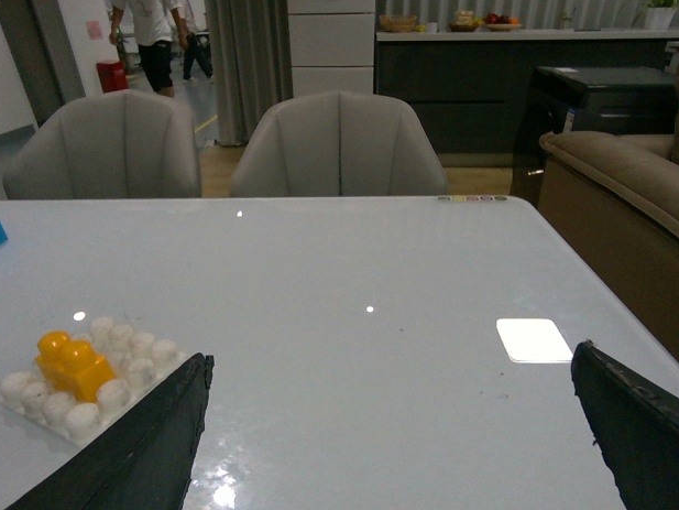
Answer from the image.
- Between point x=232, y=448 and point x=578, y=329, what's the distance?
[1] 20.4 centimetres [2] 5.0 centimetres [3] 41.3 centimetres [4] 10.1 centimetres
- 3
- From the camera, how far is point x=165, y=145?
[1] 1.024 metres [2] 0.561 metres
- 1
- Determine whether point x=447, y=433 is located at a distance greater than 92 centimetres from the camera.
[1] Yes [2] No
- 2
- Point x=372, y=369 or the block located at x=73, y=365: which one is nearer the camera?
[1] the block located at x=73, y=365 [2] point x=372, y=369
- 1
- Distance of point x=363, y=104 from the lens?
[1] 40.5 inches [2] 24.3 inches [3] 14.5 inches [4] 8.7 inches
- 1
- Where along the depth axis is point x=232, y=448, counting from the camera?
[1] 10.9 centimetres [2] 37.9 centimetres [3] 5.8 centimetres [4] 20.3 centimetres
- 2
